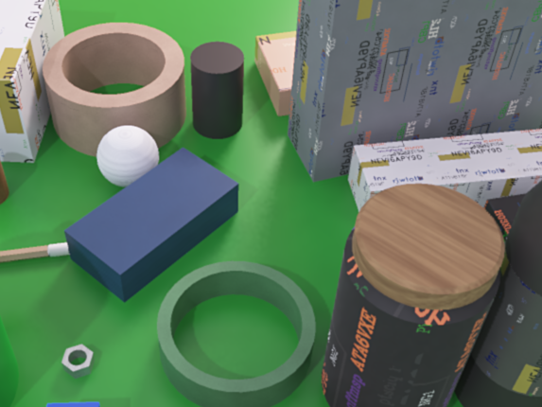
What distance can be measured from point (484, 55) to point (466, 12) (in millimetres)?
43

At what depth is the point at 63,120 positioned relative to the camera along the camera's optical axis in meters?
0.56

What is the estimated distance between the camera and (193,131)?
592 mm

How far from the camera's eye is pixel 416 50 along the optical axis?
1.649ft

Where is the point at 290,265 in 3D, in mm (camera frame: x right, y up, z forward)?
(13, -40, 505)

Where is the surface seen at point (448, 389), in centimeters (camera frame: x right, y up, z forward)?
(9.0, -9.4, 39.3)

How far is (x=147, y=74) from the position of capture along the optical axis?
61.7cm

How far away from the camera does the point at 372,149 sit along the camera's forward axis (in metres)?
0.54

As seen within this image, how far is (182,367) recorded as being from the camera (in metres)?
0.42

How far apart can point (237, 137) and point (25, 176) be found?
160 millimetres

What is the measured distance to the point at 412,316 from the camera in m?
0.34

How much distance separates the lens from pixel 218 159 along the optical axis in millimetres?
572

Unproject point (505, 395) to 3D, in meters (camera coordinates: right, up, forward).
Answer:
(0.122, -0.100, 0.407)

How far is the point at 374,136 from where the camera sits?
547 mm
